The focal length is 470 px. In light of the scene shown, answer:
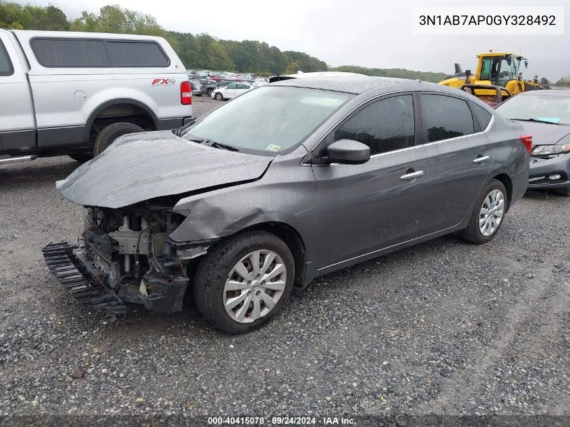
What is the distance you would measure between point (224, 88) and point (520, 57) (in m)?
21.9

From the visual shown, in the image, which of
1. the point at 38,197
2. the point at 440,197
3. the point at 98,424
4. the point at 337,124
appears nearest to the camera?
the point at 98,424

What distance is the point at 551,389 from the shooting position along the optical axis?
9.23 feet

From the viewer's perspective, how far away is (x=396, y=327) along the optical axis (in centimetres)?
340

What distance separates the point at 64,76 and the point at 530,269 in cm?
622

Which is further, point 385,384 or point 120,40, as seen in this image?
point 120,40

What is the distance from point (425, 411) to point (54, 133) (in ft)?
19.3

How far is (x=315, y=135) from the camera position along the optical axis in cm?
340

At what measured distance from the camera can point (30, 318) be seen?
3240 millimetres

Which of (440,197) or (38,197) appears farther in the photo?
(38,197)

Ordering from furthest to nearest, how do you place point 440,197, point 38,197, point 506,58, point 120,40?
point 506,58 > point 120,40 > point 38,197 > point 440,197

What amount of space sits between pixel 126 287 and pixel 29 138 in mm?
4239

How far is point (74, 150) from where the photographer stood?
6875mm

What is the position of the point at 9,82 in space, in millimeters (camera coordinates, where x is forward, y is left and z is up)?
(6070, 3545, 1681)

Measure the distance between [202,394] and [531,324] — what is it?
2487 mm

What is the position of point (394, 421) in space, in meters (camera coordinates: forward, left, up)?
(2.52, -0.58, -1.11)

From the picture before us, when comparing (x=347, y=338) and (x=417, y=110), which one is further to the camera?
(x=417, y=110)

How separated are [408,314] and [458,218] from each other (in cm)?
142

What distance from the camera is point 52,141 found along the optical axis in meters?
6.45

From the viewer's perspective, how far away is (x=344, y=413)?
8.34ft

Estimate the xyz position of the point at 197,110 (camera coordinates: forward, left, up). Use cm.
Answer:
(2200, 408, 477)

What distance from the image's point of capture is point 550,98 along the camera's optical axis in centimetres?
811

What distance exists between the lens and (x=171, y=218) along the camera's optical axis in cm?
303
